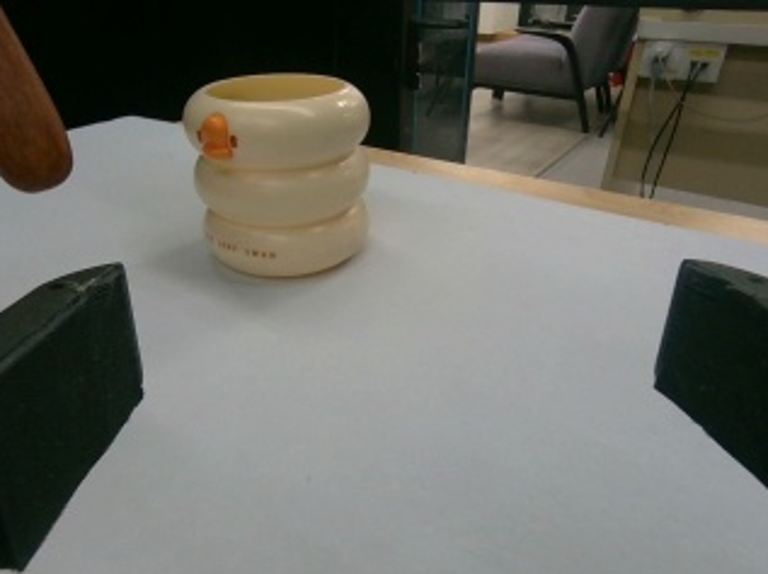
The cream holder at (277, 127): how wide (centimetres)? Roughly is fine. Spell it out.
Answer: Ten centimetres.
